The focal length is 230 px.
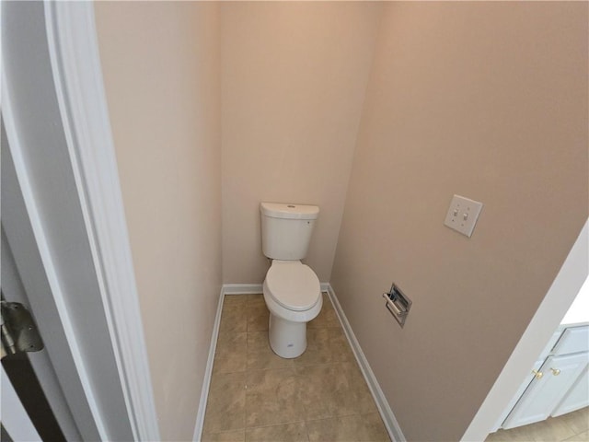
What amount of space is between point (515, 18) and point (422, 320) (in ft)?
3.45

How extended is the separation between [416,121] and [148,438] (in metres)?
1.41

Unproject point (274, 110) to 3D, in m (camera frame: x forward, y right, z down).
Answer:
(1.46, -0.13, -0.71)

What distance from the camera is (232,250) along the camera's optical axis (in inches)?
71.0

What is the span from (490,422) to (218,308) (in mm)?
1477

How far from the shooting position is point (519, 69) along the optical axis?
25.5 inches

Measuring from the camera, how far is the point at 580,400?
3.88 ft

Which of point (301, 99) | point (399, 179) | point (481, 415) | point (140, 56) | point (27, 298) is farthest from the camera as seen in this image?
point (301, 99)

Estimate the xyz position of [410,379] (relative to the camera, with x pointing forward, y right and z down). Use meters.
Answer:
(1.02, 0.52, 0.71)

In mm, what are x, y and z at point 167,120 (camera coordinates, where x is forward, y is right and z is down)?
(589, -327, -260)

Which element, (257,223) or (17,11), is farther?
(257,223)

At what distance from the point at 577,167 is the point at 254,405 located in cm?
152

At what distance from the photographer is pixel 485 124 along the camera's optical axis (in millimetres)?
736

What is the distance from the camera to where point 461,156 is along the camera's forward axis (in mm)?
816

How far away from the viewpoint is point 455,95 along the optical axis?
853mm

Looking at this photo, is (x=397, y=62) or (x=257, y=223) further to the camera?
(x=257, y=223)

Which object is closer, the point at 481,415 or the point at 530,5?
the point at 530,5

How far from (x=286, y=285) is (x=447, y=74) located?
1.26 metres

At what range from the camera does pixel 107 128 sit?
0.33 m

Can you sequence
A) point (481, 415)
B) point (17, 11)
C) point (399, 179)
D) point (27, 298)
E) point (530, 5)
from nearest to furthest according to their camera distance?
point (17, 11) → point (27, 298) → point (530, 5) → point (481, 415) → point (399, 179)

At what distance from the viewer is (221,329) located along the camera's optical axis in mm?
1577

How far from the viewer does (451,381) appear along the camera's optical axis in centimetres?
82

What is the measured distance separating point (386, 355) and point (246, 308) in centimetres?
105
